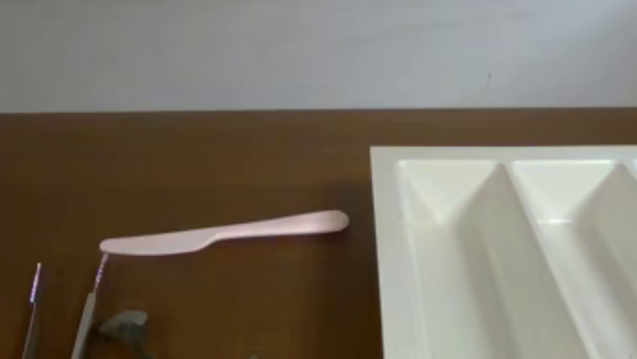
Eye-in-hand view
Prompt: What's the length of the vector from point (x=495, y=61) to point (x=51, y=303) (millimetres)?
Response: 455 mm.

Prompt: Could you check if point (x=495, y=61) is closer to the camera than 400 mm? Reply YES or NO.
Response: NO.

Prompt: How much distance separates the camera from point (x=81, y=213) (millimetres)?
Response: 474 mm.

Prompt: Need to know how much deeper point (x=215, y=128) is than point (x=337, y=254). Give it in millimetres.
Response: 190 mm.

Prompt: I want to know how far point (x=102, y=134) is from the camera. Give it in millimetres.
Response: 599 mm.

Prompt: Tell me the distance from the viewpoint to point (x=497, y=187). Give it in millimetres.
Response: 418 mm.

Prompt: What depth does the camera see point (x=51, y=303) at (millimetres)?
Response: 380 mm.

